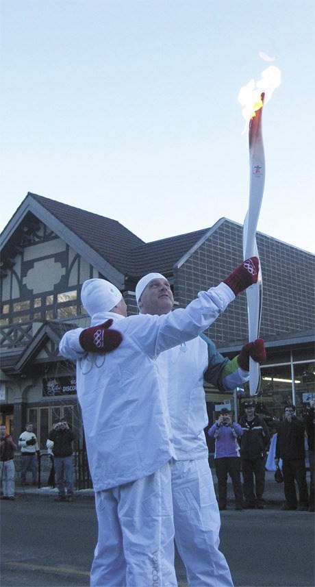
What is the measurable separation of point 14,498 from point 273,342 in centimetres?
766

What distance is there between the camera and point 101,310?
4137mm

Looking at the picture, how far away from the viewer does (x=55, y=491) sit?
1703 cm

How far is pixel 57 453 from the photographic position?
1553 centimetres

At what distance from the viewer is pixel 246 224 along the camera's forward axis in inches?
180

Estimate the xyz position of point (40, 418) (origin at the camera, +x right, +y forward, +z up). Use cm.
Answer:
(-394, 2488, -421)

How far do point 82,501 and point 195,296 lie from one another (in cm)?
951

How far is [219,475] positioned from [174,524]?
8.75m

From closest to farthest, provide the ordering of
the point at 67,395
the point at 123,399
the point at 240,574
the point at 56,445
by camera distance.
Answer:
the point at 123,399, the point at 240,574, the point at 56,445, the point at 67,395

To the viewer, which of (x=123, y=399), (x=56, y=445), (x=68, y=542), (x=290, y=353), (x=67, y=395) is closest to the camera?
(x=123, y=399)

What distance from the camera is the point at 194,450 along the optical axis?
13.5ft

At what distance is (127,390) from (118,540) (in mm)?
749

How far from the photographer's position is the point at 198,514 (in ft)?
12.9

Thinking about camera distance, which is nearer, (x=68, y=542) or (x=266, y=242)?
(x=68, y=542)

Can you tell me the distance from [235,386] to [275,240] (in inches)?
905

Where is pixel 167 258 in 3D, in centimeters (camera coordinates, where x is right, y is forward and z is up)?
(32, 2386, 112)

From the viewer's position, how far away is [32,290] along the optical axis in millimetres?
25875

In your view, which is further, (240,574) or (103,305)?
(240,574)

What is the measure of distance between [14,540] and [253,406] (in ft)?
17.9

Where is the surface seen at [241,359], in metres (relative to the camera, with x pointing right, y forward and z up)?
(0.50, 4.39, -0.39)

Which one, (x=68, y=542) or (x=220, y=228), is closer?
(x=68, y=542)

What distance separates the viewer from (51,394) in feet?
80.1

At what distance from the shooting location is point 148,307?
14.7 feet
